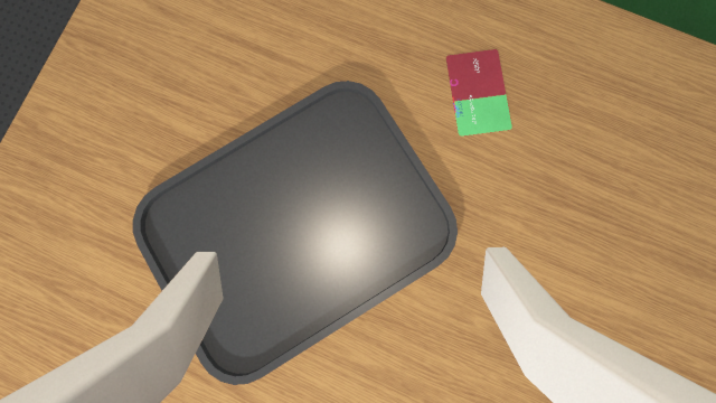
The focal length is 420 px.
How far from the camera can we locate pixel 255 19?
1.435ft

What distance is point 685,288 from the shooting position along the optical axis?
394 mm

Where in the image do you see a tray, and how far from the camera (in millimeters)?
[299, 227], 405 millimeters

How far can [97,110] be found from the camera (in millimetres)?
428

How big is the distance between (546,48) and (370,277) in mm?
293

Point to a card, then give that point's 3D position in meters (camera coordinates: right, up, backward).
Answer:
[478,92], at (0.122, 0.110, -0.422)

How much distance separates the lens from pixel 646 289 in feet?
1.294

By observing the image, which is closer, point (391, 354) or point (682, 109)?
point (391, 354)

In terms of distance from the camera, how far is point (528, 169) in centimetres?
41.1

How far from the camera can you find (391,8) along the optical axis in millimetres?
436

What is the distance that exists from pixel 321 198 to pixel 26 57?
3.987 feet

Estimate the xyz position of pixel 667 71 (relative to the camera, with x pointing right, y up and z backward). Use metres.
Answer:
(0.313, 0.132, -0.422)

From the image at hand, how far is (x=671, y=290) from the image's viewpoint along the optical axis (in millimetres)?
394

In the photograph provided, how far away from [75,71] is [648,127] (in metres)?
0.587

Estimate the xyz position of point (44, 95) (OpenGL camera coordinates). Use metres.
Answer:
(-0.325, 0.109, -0.431)

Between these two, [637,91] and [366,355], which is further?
[637,91]

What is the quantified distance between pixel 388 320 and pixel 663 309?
259mm

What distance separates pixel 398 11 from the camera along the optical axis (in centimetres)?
43.5
